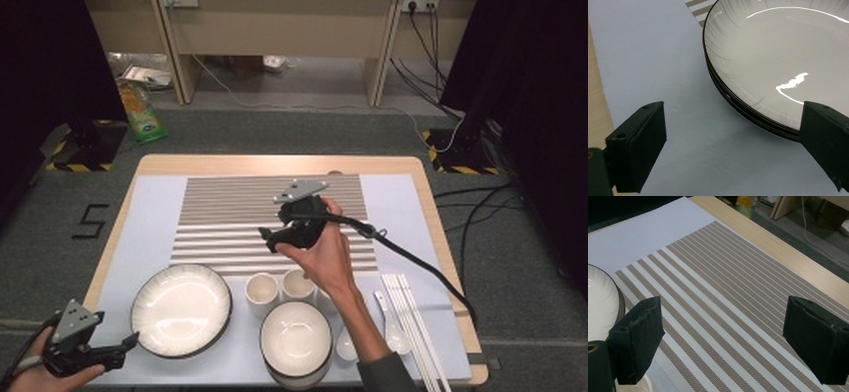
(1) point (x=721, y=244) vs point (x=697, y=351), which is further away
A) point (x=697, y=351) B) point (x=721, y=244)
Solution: B
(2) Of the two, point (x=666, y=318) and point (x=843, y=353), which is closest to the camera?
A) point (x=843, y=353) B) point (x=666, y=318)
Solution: A
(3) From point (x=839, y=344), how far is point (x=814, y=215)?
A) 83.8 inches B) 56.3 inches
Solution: A
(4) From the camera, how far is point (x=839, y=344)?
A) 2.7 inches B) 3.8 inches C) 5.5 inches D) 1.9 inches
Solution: A
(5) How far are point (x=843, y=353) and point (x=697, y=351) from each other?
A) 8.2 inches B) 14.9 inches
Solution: A
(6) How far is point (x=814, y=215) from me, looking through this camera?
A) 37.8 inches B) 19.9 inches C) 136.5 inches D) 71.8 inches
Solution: D
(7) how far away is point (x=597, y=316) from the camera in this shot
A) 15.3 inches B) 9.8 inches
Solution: B
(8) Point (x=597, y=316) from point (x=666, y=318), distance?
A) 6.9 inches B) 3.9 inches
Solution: B
